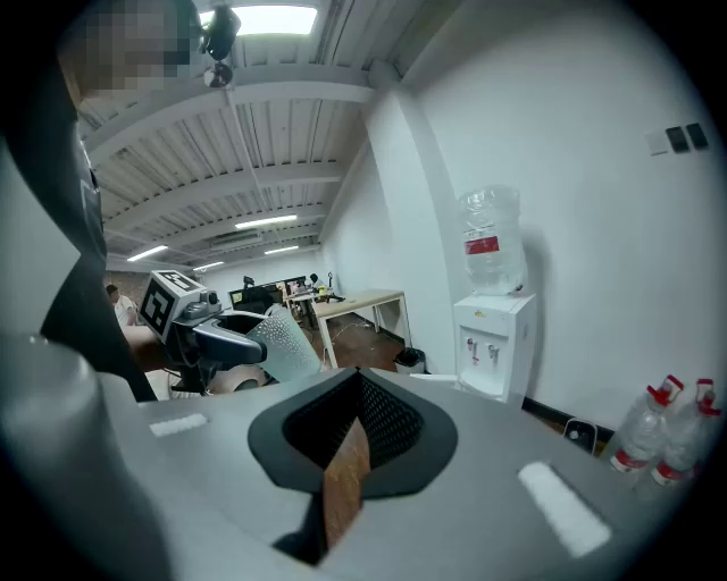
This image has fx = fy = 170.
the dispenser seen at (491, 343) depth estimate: 0.65 m.
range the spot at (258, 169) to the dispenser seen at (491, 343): 3.43 m.
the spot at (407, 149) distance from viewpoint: 1.06 m.
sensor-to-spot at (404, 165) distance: 1.14 m.
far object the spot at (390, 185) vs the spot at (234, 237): The spot at (234, 237).
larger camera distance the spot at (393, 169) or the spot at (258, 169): The spot at (258, 169).
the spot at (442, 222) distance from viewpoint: 1.03 m.
